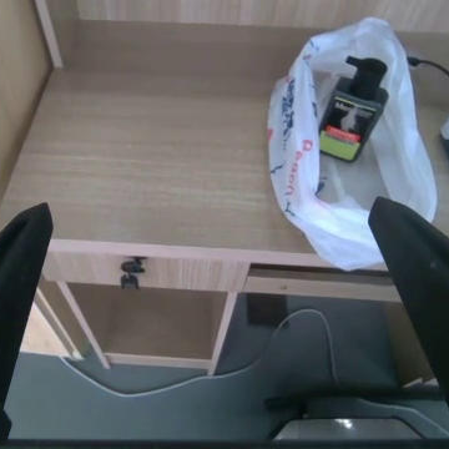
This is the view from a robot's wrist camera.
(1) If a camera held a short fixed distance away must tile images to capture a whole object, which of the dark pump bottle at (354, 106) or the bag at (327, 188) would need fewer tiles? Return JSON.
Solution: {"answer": "the dark pump bottle"}
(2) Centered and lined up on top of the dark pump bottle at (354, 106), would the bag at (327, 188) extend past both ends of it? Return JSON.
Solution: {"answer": "yes"}
